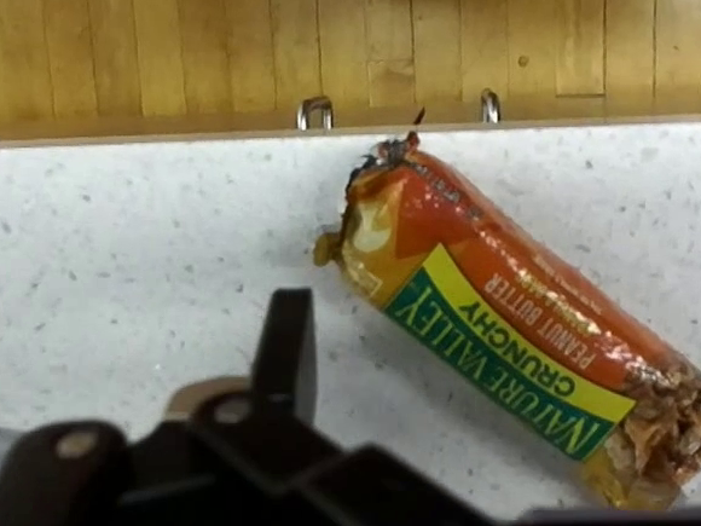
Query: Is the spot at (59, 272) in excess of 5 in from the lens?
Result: yes
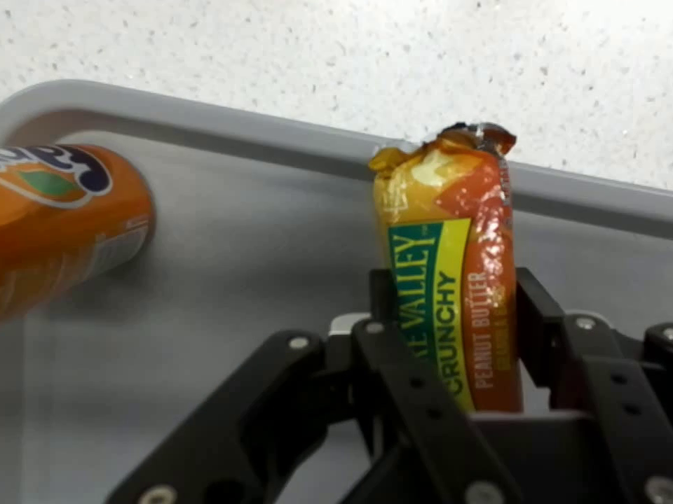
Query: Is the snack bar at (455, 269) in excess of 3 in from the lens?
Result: yes
